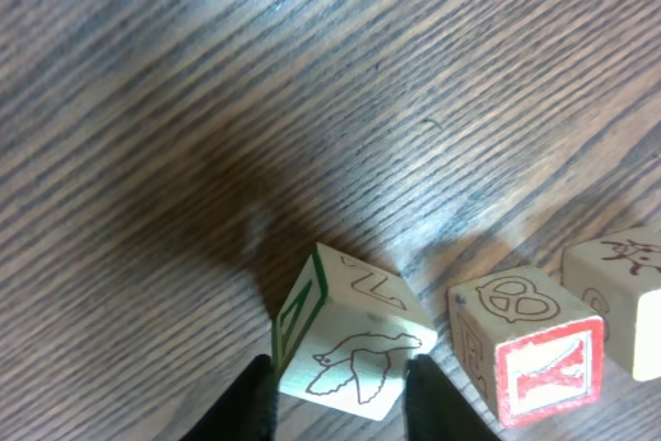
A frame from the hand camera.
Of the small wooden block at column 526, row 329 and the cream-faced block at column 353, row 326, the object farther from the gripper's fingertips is the small wooden block.
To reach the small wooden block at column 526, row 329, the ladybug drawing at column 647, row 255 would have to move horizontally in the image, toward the left.
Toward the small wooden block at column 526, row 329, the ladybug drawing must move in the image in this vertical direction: down.
